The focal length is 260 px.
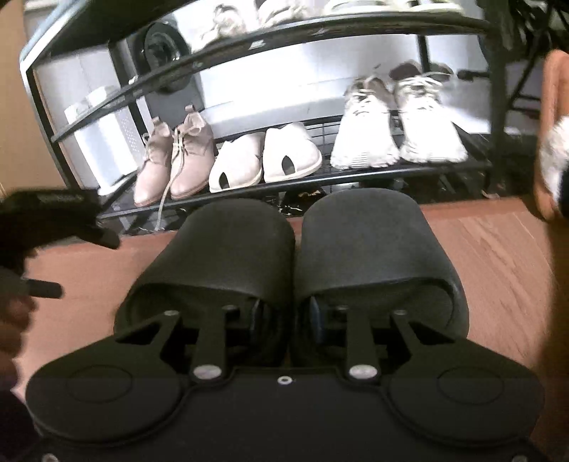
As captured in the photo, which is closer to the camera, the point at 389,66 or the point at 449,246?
the point at 449,246

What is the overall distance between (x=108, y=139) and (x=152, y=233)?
0.548 metres

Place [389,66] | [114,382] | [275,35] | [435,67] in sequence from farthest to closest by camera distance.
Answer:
[389,66], [435,67], [275,35], [114,382]

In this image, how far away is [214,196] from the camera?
38.5 centimetres

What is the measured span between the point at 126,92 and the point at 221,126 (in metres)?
0.752

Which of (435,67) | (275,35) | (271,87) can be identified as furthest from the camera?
(271,87)

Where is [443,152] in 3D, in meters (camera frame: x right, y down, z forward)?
(0.195, -0.099, 0.277)

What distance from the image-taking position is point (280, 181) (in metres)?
0.371

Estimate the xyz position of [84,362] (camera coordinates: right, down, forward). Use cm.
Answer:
(-5.2, 3.3, 4.7)

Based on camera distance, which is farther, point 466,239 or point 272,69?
point 272,69

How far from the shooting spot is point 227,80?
1.491 metres

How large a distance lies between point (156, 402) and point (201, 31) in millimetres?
341

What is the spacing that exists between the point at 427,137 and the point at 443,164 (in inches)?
1.60

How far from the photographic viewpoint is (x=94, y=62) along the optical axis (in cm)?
72.8

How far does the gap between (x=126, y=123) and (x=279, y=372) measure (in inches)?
38.05

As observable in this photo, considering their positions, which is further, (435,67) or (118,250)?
(435,67)

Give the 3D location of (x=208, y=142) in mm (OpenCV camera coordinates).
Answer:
(-151, -176, 484)

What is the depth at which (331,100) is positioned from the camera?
0.950 meters

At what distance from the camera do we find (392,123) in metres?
0.361

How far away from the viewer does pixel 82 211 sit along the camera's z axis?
0.464 ft

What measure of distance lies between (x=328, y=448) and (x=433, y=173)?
344 mm

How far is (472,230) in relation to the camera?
0.887ft

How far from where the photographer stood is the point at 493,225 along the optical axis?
26.4 cm
